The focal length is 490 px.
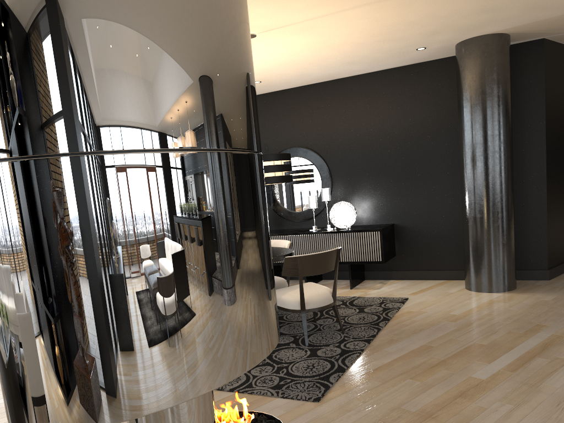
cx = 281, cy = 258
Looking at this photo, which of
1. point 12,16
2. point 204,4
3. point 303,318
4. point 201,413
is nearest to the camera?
point 12,16

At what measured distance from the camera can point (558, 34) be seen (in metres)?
5.31

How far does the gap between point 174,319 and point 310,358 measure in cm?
285

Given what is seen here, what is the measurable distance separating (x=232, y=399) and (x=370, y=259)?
178 inches

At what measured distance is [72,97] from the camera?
99 cm

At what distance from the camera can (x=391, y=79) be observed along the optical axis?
6164 mm

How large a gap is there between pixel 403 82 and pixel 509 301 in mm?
2971

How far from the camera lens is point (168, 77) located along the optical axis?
3.60ft

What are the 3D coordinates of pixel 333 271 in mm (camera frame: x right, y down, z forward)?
(736, 196, 6946)

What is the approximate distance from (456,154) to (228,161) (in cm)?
534

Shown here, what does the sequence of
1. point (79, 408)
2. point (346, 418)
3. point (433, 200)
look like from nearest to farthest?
point (79, 408), point (346, 418), point (433, 200)

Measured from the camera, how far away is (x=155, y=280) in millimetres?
1098

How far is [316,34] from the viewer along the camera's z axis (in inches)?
176

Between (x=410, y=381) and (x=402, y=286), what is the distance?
9.74ft

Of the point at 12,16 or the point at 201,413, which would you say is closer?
the point at 12,16

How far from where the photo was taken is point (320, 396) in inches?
125

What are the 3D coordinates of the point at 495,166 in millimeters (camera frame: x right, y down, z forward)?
(2284, -979, 5203)

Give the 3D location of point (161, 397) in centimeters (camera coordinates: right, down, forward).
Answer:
(-28, 32, 112)

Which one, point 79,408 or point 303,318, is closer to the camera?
point 79,408

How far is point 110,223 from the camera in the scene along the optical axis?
3.41ft

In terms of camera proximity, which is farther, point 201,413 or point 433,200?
point 433,200

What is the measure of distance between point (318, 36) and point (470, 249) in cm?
284

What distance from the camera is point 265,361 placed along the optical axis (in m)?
3.89
